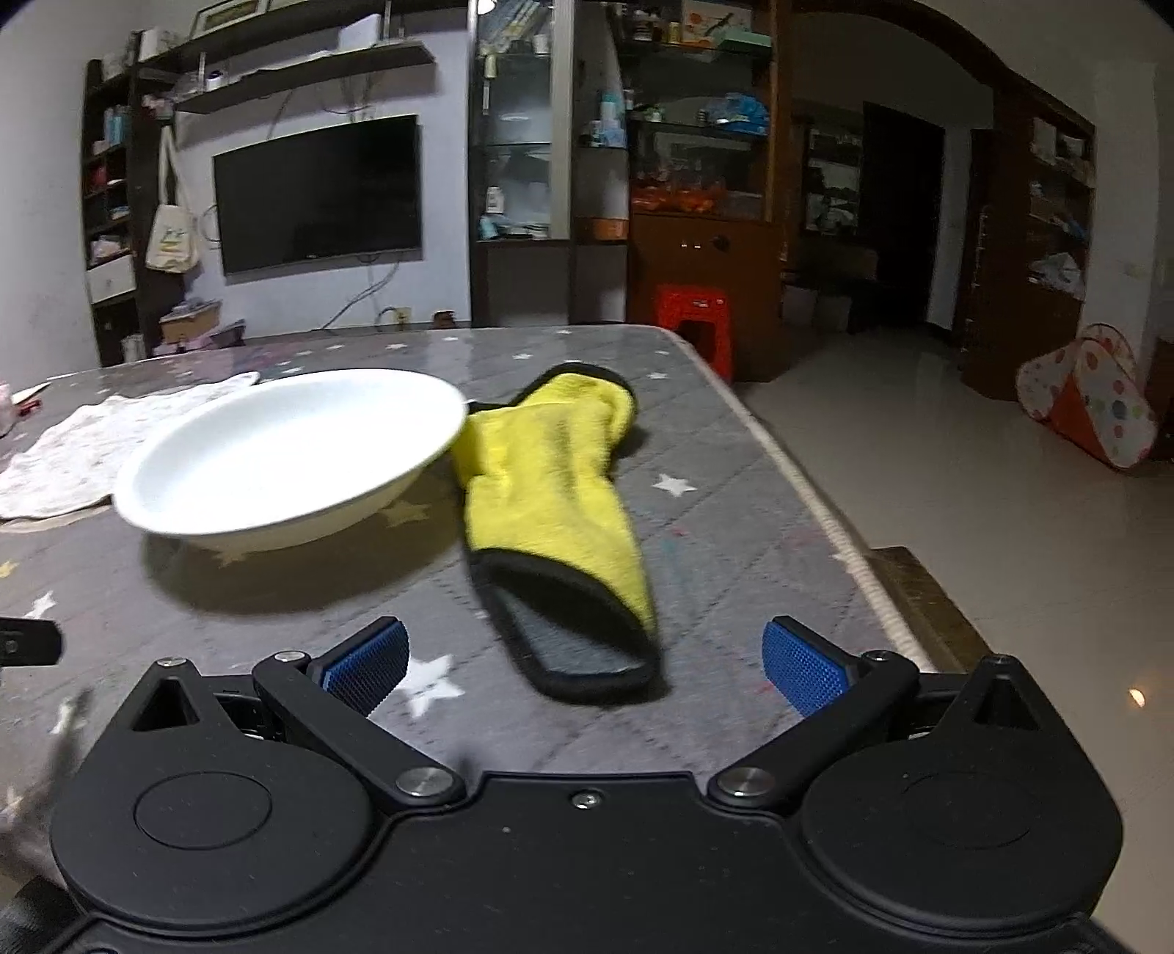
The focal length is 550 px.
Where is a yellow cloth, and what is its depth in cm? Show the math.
Position in the image: (532, 461)
Edges: (466, 515), (619, 501)
Apparent size = sqrt((619 - 466)^2 + (515 - 501)^2) = 154 px
Real size ≈ 7.2 cm
Distance = focal length * real size / apparent size = 550 * 7.2 / 154 = 25.7 cm
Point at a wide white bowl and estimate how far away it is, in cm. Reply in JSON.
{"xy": [275, 465], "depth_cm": 32.4}
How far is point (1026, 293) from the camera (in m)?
2.445
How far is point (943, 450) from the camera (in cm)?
207.1
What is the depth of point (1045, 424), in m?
2.402
